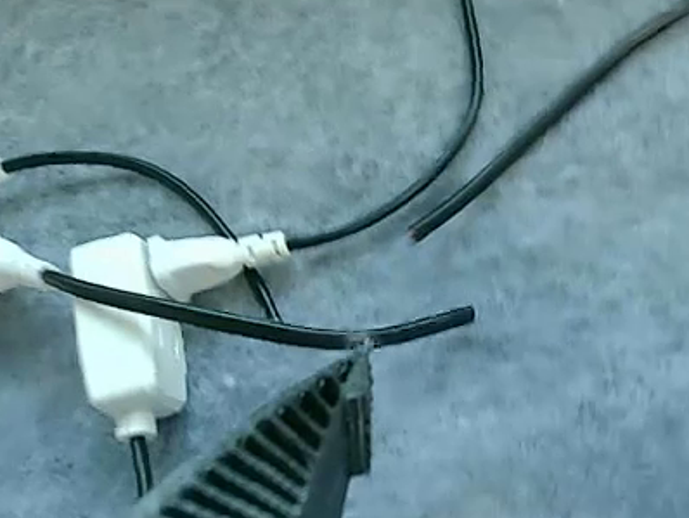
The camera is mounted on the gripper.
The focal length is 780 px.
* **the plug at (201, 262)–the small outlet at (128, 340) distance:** 0.029 m.
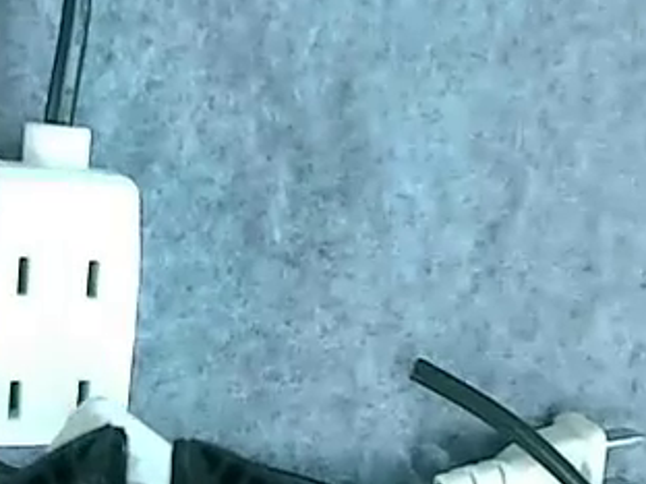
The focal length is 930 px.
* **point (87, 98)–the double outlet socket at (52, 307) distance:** 0.042 m.
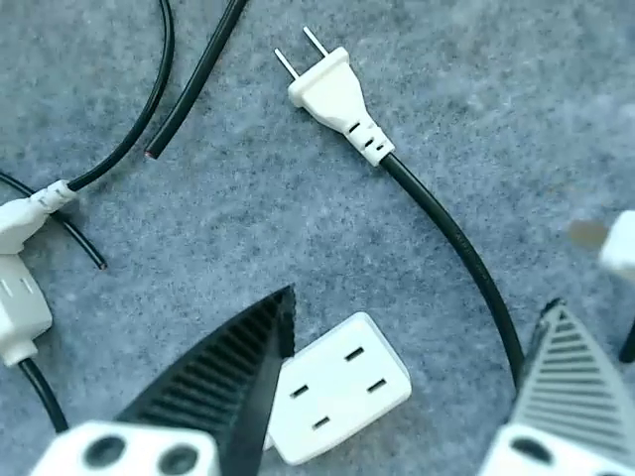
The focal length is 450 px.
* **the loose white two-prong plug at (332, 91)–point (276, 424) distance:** 0.112 m.
